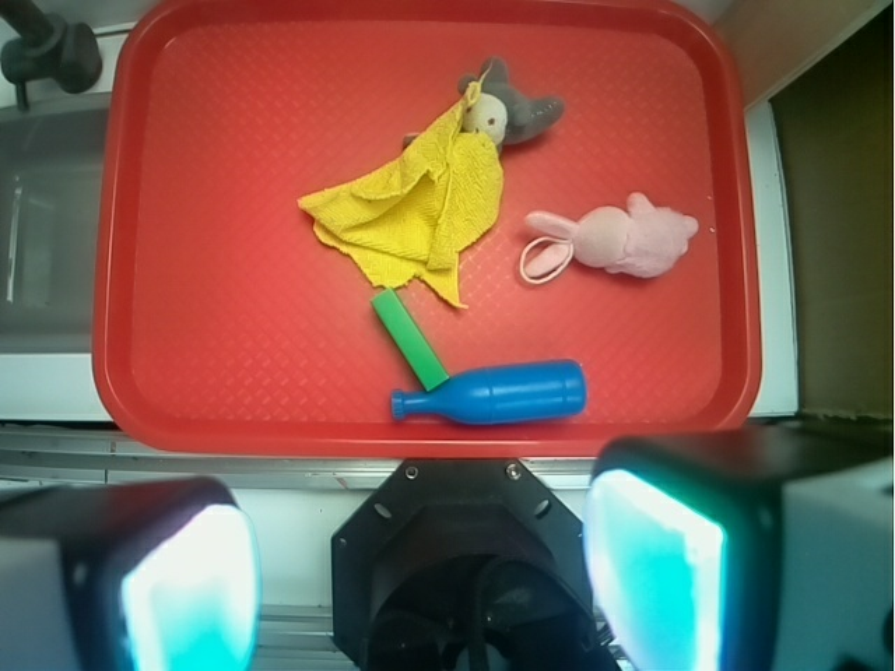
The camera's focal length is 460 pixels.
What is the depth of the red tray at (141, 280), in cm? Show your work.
Actual size: about 40.0 cm
Opposite edges: (99, 229), (751, 229)
Size in pixels = 751 - 99 = 652 px
Distance = focal length * actual size / size in pixels = 460 * 40.0 / 652 = 28.2 cm
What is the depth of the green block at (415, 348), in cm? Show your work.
Actual size: about 6.1 cm
Opposite edges: (380, 294), (439, 385)
Size in pixels = sqrt((439 - 380)^2 + (385 - 294)^2) = 108 px
Distance = focal length * actual size / size in pixels = 460 * 6.1 / 108 = 26.0 cm
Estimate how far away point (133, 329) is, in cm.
27.4
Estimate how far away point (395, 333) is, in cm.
25.7
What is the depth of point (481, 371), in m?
0.26
